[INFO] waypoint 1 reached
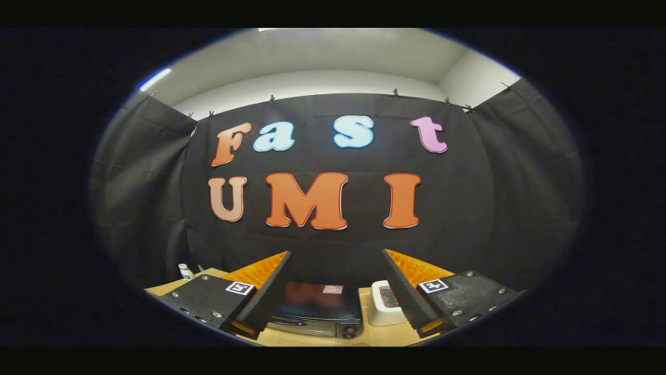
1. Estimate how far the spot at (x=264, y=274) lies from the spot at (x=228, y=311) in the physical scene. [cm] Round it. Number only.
5
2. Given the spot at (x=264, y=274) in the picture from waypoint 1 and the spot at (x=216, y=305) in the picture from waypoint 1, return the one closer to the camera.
spot at (x=216, y=305) in the picture from waypoint 1
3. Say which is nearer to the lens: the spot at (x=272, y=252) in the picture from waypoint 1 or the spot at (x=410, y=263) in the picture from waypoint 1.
spot at (x=410, y=263) in the picture from waypoint 1
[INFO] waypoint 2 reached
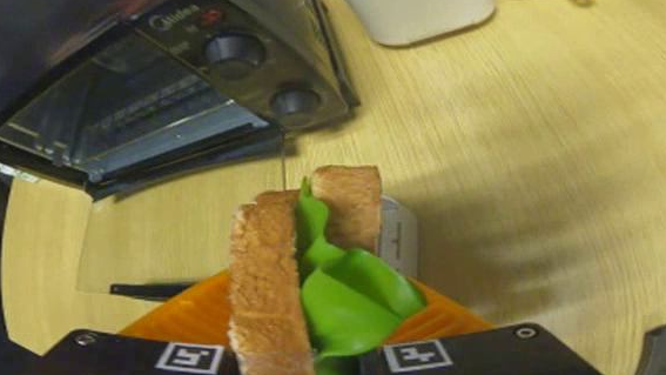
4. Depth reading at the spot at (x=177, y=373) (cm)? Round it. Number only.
6
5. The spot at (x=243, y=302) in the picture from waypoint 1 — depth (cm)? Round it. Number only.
6
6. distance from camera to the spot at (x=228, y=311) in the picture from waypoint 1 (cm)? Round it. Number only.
5
